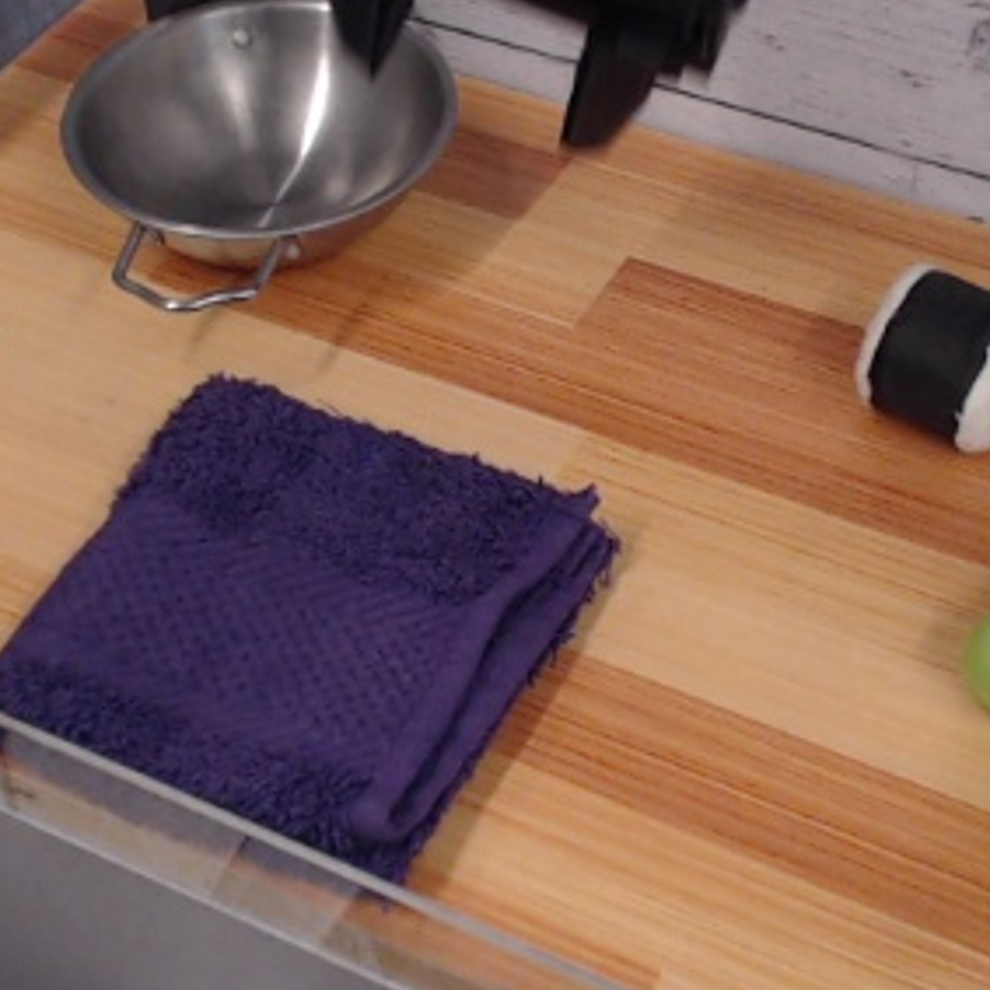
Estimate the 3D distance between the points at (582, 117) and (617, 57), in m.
0.029
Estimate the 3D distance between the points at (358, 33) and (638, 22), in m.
0.070
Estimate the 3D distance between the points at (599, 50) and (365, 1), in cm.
5.6
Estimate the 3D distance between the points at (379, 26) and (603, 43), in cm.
5.8
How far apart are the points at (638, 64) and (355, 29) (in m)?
0.072
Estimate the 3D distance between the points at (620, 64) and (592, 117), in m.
0.025
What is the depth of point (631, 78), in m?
0.472
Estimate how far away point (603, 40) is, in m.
0.468
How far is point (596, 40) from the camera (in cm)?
47.1
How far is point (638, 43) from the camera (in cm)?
46.5
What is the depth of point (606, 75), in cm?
47.4
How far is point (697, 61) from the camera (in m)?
0.474
